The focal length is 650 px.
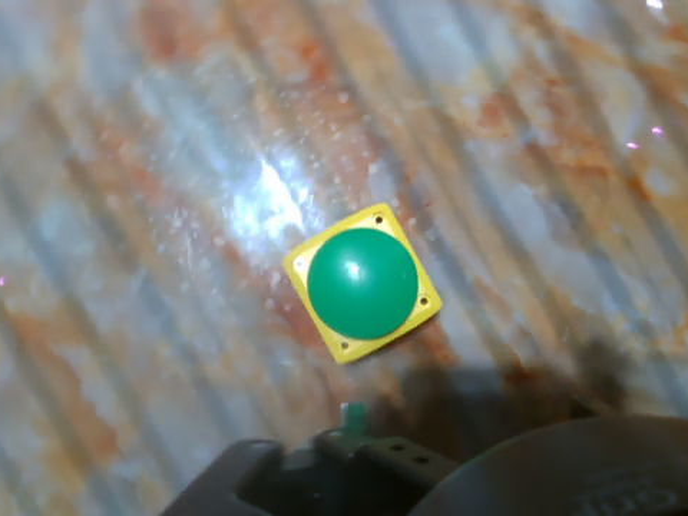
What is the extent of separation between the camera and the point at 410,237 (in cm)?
43.7

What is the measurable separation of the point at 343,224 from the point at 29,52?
24.5 centimetres

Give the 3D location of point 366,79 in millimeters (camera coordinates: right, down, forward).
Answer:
(15, -120, 437)

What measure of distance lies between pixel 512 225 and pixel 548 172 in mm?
44

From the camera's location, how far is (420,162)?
0.44m

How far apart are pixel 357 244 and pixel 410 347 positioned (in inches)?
4.62

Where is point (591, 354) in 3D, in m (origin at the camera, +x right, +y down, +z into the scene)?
(0.169, 0.066, 0.441)

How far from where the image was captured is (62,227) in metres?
0.43

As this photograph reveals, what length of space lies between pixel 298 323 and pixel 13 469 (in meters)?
0.21

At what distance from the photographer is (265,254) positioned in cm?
43.5

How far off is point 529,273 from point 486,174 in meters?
0.07

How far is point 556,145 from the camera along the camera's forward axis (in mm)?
441

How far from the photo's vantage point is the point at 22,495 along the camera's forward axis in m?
0.42

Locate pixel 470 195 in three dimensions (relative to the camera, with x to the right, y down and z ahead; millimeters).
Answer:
(86, -42, 438)

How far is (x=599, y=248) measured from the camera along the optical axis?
441mm

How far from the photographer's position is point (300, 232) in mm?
435

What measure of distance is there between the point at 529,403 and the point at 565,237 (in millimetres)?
116

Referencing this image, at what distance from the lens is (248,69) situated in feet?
1.43
